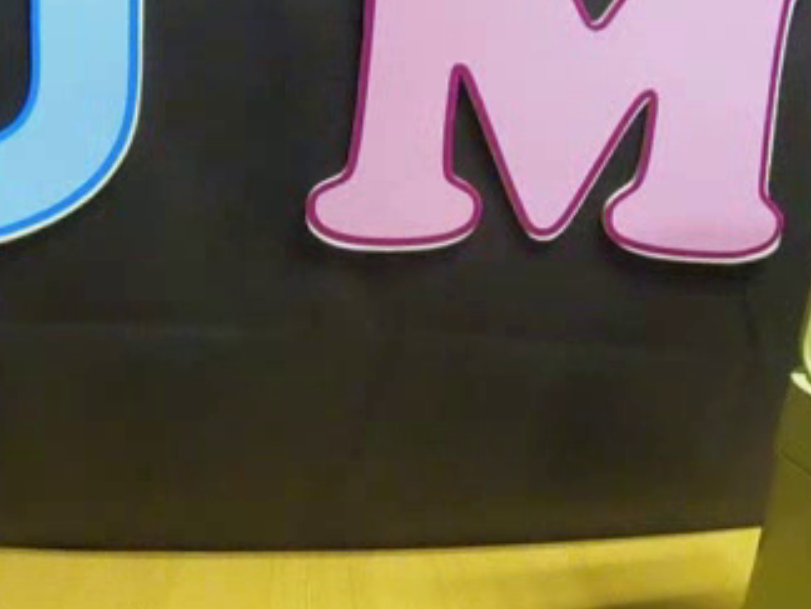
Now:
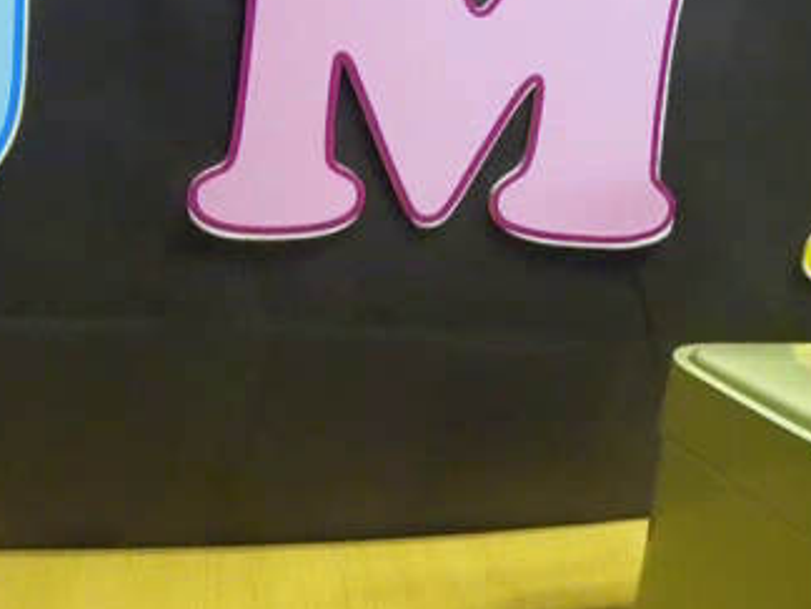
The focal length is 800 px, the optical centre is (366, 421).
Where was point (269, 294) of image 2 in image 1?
[384, 304]
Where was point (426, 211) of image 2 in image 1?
[542, 224]
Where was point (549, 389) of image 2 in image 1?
[655, 401]
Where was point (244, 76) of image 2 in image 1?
[362, 86]
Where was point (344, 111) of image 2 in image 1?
[461, 123]
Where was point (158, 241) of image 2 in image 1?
[275, 250]
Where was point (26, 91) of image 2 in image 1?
[142, 97]
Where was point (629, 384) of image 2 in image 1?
[735, 397]
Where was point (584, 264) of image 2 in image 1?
[694, 278]
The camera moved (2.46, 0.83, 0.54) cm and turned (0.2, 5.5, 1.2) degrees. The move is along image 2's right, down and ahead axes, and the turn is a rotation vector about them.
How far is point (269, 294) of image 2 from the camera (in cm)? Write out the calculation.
Same point in image 1: (384, 304)
Lens distortion: too large to triangulate
Depth ≈ 53.2 cm
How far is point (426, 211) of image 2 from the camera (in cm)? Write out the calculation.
Same point in image 1: (542, 224)
Lens distortion: too large to triangulate
Depth ≈ 51.7 cm
